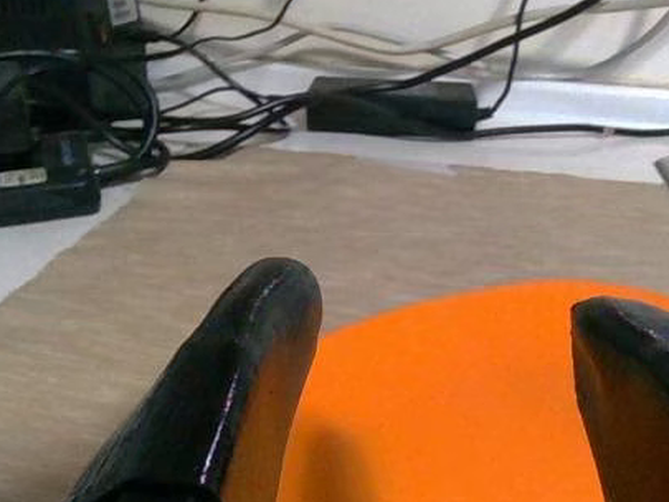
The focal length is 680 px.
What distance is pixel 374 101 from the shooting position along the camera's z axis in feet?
1.774

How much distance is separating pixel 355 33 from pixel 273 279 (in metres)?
0.517

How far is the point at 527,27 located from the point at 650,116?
0.135 m

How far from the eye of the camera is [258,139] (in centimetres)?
52.8

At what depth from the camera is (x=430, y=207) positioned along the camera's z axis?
0.418 meters

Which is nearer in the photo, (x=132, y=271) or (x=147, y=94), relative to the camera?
(x=132, y=271)

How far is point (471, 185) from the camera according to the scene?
449mm

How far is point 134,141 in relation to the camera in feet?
1.590

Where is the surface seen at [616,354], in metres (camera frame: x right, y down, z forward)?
(0.036, 0.013, 0.083)

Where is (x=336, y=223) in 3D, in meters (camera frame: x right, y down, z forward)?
(0.000, -0.016, 0.396)

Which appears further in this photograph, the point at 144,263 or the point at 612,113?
the point at 612,113

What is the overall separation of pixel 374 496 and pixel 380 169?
316 millimetres

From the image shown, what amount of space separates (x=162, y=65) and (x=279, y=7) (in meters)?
0.124

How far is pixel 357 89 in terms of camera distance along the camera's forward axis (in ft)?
1.776

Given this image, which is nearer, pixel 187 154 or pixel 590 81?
pixel 187 154

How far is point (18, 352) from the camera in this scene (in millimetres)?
287

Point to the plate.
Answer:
(512, 359)

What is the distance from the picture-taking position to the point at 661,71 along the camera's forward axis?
0.547 metres
